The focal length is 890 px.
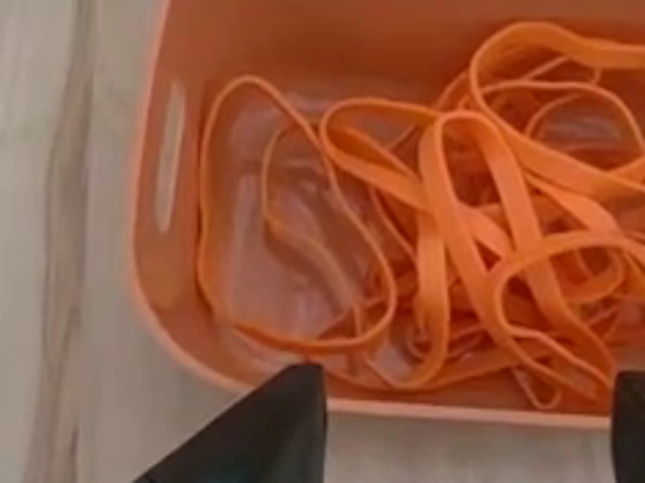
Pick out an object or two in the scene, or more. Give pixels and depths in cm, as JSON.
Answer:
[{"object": "orange basket", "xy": [514, 163], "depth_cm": 19.9}]

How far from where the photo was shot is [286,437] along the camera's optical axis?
81mm

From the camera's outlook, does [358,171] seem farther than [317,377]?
Yes

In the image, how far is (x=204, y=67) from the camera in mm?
204

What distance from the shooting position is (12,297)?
219 mm

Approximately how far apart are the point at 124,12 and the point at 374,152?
0.282 ft

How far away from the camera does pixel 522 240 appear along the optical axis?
0.195 m

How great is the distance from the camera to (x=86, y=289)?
22.1cm

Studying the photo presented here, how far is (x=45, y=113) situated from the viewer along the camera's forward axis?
236 mm

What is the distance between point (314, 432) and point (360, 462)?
0.129 metres

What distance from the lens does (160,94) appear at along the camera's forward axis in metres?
0.180

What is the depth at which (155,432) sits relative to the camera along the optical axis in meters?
0.211

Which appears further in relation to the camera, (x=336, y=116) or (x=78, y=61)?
(x=78, y=61)

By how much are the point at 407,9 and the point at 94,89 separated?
3.38 inches

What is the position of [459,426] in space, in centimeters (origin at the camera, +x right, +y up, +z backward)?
(3.4, -4.6, -21.7)

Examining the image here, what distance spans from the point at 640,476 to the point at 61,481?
0.149 meters

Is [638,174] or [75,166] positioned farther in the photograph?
[75,166]

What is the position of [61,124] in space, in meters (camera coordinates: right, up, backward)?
(-0.067, 0.030, -0.235)
